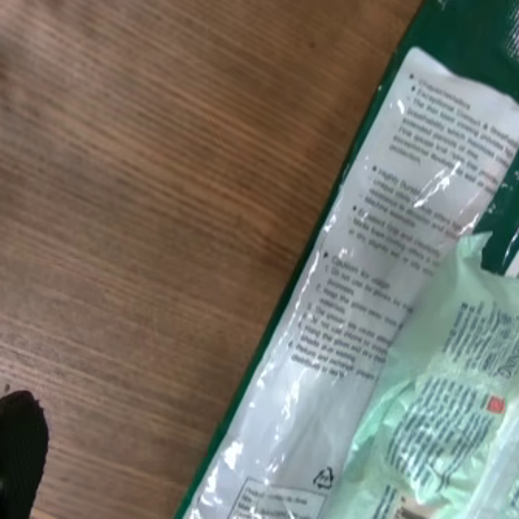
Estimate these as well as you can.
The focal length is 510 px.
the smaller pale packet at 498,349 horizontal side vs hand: Right.
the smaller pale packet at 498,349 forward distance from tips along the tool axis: 51 millimeters.
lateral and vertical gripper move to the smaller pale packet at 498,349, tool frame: Right by 58 millimeters, down by 23 millimeters.
